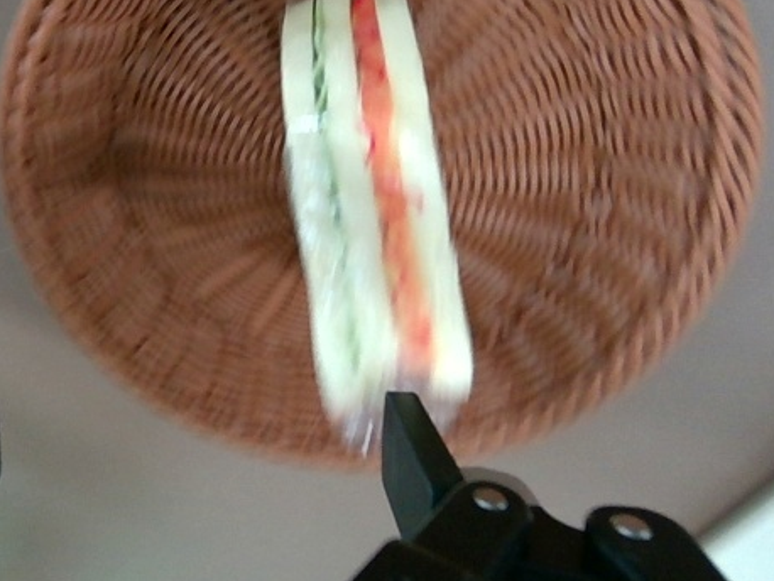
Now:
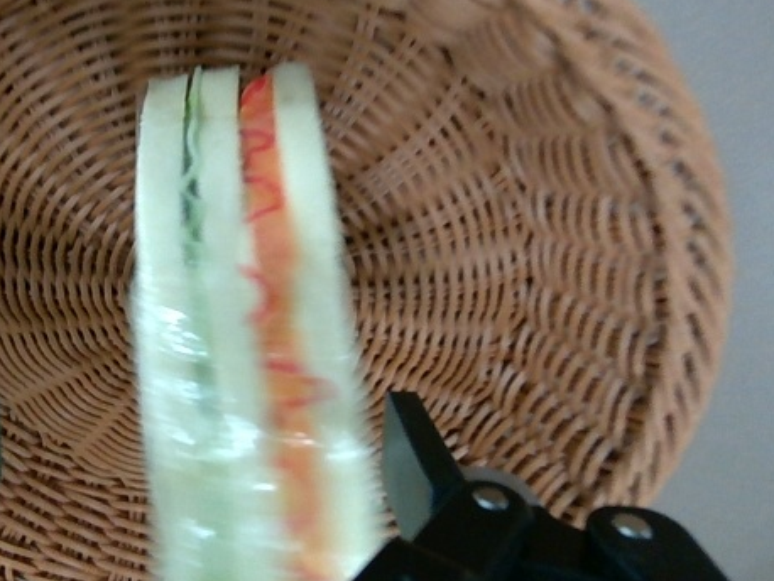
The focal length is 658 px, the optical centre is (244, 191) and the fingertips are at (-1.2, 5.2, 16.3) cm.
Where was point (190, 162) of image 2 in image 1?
[317, 58]
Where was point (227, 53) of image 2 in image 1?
out of view
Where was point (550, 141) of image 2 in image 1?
[603, 0]
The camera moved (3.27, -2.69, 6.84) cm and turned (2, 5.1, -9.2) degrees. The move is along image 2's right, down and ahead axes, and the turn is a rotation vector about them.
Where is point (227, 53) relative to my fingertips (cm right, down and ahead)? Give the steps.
In image 1: out of view, so can't triangulate
Depth ~ 20.4 cm
Right of the camera = (x - centre x) * depth / focal length = (227 - 244) * 20.4 / 658 = -0.5 cm
Down from the camera = (y - centre y) * depth / focal length = (53 - 191) * 20.4 / 658 = -4.3 cm
Offset = (right, down, depth) - fingertips = (-0.5, -4.3, 20.4) - (-1.2, 5.2, 16.3) = (0.7, -9.5, 4.1) cm
Between the fingers? no
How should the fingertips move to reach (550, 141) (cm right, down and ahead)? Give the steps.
In image 1: (603, 0)
Lens distortion: small
Corrected for the turn = (603, 0) rotated by (-2, -5.1, 9.2) degrees = (550, 84)
Shift in y = 84 - 141 = -57 px
Pixels from centre = 84 - 191 = -107 px
Depth = (focal length * move down - pixels from centre * move ahead) / shift = (658 * (-2.69) - (-107) * 6.84) / (-57) = (-1770.02 - (-731.88)) / (-57) = -1038.14 / (-57) = 18.2 cm
Right of the camera = (x - centre x) * depth / focal length = (550 - 244) * 18.2 / 658 = 8.5 cm
Down from the camera = (y - centre y) * depth / focal length = (141 - 191) * 18.2 / 658 = -1.4 cm
Offset = (right, down, depth) - fingertips = (8.5, -1.4, 18.2) - (-1.2, 5.2, 16.3) = (9.7, -6.6, 1.9) cm
Between the fingers? no
